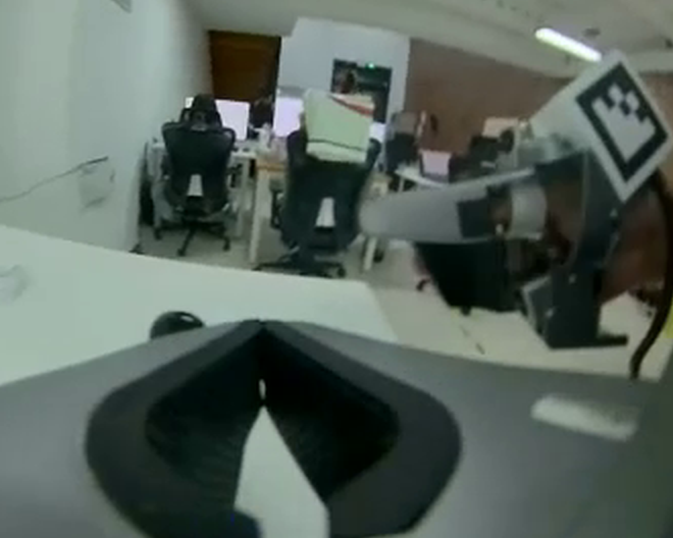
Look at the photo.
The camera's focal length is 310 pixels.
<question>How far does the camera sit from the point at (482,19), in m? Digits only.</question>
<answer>2.967</answer>
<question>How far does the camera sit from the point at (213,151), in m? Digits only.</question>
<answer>1.731</answer>
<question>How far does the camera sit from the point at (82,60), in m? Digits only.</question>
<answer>0.709</answer>
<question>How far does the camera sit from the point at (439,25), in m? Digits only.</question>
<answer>3.001</answer>
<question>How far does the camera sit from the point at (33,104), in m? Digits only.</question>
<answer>0.643</answer>
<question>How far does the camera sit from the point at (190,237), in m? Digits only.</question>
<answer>2.089</answer>
